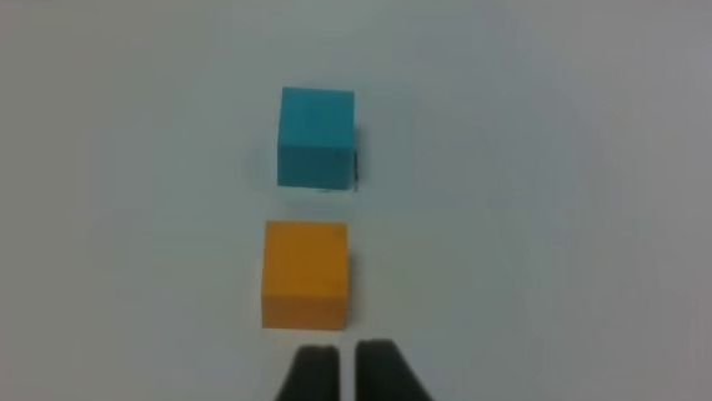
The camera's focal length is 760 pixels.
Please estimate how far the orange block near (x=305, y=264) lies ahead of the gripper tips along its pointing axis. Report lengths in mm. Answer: 219 mm
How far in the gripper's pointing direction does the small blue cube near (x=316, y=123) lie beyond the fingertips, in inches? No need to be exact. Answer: 12 in
